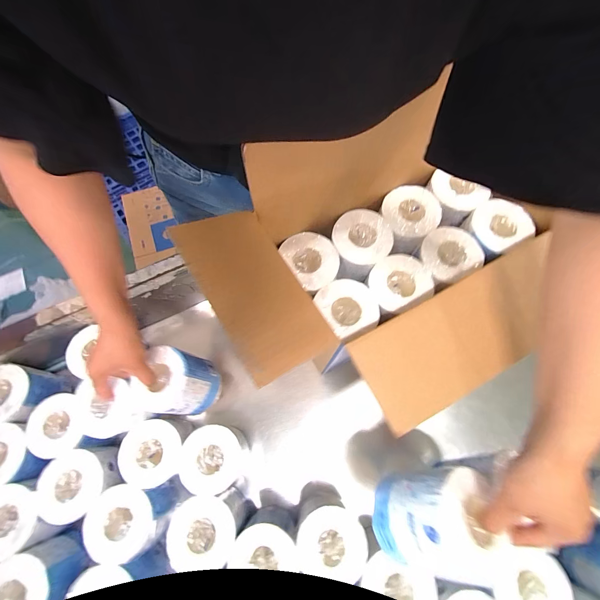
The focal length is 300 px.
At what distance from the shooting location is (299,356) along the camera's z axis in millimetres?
290

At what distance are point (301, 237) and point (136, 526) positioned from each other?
0.493 metres

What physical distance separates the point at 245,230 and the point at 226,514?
0.410 meters

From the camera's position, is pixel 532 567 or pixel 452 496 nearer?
pixel 452 496

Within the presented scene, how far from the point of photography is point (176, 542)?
0.432 meters

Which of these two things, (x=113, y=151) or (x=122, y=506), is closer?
(x=113, y=151)

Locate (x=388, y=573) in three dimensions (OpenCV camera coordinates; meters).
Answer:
(0.121, 0.375, 0.412)

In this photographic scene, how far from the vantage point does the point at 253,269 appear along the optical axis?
12.40 inches

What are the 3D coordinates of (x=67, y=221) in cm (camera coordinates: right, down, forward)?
(-25.9, -8.7, 33.5)

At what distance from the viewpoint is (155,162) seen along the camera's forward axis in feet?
1.317

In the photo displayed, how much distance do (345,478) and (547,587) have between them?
0.336m

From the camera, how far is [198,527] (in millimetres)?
437

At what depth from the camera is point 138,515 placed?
0.446m

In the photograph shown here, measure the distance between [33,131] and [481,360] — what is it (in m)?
0.459

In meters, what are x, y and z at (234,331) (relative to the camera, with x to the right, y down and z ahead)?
(-0.061, 0.029, 0.278)

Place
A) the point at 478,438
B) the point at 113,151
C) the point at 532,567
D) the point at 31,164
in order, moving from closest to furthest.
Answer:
the point at 113,151
the point at 31,164
the point at 532,567
the point at 478,438

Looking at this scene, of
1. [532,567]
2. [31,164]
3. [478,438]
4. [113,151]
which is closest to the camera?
[113,151]

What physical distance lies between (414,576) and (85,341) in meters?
0.646

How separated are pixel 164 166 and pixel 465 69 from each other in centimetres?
35.2

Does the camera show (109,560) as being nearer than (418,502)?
No

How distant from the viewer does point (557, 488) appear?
0.860 feet

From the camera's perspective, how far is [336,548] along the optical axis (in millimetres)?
428

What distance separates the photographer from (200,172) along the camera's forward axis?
37.0 centimetres
